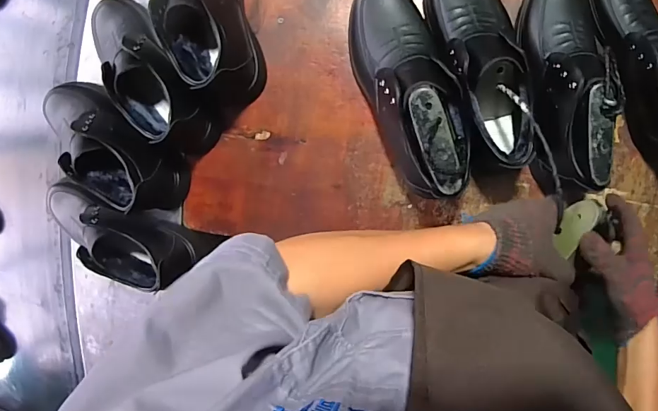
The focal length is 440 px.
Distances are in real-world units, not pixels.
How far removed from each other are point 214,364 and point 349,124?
1.372 feet

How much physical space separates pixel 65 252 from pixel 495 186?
29.77 inches

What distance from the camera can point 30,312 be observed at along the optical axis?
0.766m

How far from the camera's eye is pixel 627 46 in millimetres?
437

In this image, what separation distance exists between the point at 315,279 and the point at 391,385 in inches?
5.02

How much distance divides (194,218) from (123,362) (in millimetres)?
439

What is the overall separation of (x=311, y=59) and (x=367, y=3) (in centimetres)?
11.0

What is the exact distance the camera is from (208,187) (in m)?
0.615

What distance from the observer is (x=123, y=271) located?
0.558 meters

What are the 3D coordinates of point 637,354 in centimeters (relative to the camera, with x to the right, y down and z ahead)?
(31.3, 15.3, 34.3)

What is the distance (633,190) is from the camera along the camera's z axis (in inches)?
20.63

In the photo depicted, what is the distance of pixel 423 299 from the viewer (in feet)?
0.849

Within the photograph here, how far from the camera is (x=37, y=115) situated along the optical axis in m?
0.694

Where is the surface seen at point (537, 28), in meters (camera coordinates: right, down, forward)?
(0.261, -0.226, 0.475)

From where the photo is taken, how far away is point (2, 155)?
0.724 m

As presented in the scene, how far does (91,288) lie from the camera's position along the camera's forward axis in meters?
0.676

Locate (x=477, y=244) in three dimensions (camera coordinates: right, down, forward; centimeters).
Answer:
(12.9, 3.4, 36.4)
